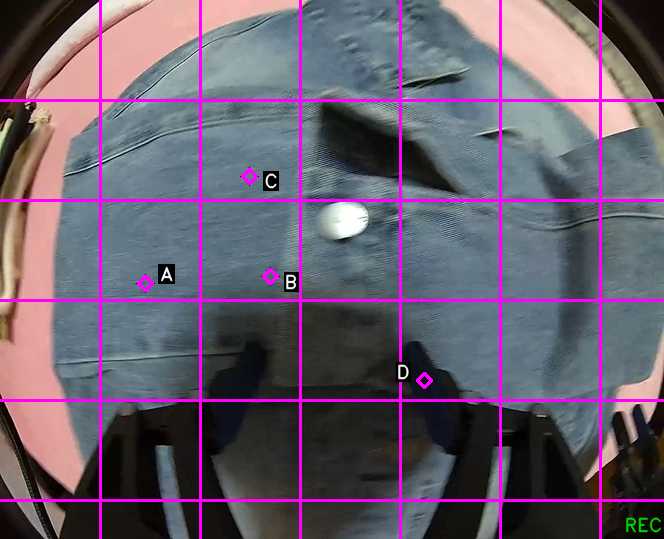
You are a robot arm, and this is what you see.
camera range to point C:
13 cm.
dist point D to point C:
14 cm.
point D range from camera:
9 cm.
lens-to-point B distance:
13 cm.
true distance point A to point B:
8 cm.
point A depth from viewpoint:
13 cm.
